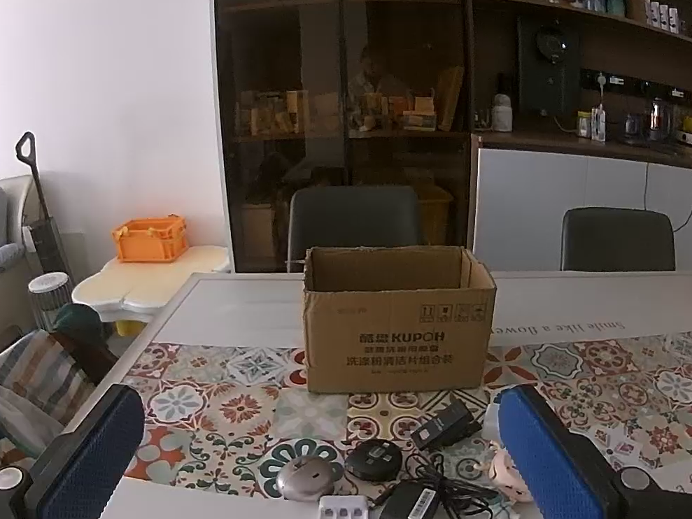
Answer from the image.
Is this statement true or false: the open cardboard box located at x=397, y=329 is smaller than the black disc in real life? false
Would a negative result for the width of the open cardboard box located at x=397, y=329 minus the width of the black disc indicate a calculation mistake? yes
